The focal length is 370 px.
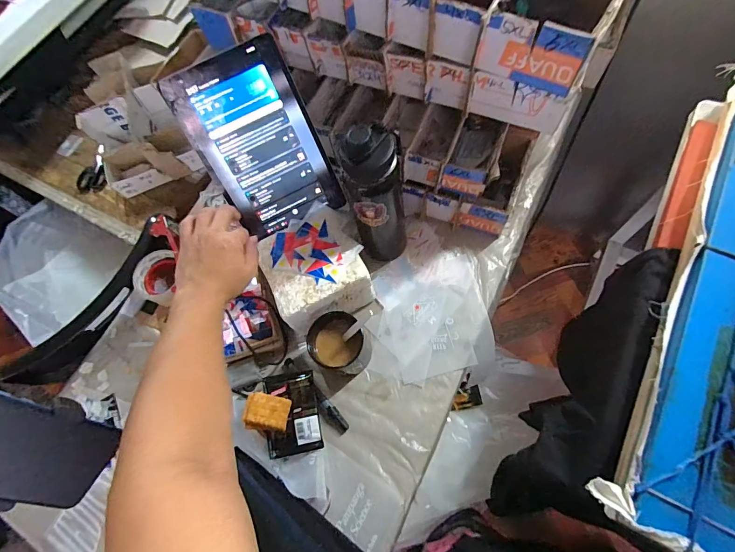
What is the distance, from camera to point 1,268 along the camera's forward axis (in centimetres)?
80.7

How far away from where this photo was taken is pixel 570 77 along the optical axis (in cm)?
42.0

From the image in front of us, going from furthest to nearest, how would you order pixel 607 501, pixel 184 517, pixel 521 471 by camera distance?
pixel 521 471 → pixel 607 501 → pixel 184 517

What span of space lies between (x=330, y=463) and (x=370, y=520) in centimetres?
9.1

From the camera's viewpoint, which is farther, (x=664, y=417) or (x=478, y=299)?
(x=478, y=299)

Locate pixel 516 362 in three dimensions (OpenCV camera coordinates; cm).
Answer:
(31.3, 18.1, 78.2)

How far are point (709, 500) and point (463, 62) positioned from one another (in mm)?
518

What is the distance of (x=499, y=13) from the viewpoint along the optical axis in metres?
0.403

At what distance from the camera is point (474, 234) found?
0.654 metres

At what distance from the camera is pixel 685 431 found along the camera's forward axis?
344mm

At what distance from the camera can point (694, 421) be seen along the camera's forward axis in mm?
346

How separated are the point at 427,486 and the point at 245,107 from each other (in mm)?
771

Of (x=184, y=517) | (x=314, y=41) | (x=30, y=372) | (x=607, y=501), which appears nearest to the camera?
(x=184, y=517)

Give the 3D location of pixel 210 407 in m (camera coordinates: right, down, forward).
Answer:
(-0.133, 0.111, 0.314)

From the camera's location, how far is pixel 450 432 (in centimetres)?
82.9

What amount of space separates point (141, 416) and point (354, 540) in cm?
37.1

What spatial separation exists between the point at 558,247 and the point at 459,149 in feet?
3.338

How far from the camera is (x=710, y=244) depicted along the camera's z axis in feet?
1.351

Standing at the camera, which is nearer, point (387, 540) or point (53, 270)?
point (387, 540)

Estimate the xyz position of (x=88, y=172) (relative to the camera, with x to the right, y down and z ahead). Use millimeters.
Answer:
(-671, -249, 895)

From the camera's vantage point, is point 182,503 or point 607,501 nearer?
point 182,503

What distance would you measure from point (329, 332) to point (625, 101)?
1102mm

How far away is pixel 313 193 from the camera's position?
577 mm
